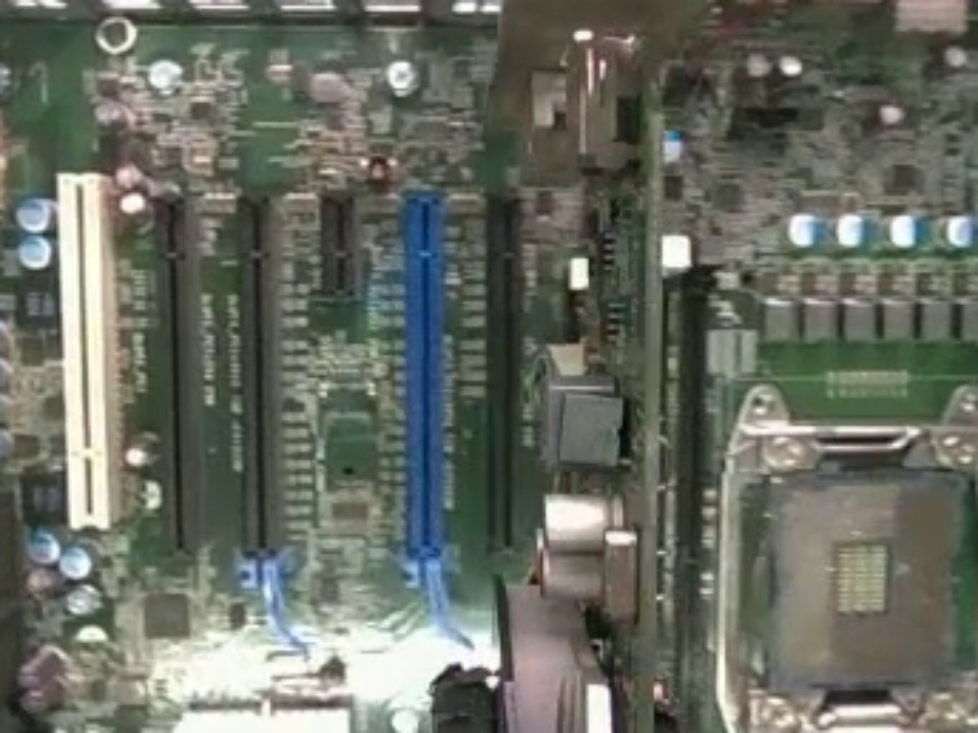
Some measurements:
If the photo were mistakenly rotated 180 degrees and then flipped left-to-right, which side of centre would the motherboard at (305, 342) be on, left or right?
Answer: Left.
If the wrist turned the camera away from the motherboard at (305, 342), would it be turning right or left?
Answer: Right.
